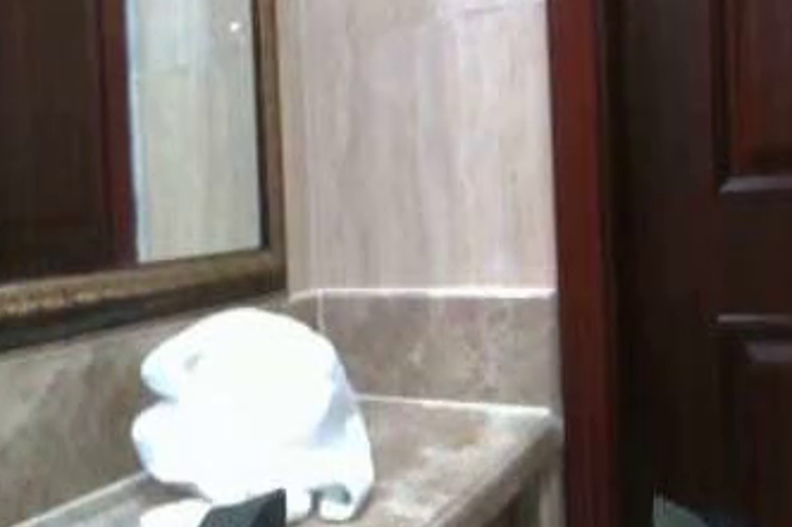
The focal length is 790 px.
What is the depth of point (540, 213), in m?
1.019
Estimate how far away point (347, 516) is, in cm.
71.2
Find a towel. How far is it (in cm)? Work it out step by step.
Location: (251, 406)
Opposite edges: (144, 383), (369, 436)
Span in pixels = √((369 − 144)² + (436 − 383)²) = 231 px
Real span ≈ 23.6 cm
Depth = focal length × real span ÷ span in pixels = 790 × 23.6 ÷ 231 = 80.7 cm
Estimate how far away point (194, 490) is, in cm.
73.7
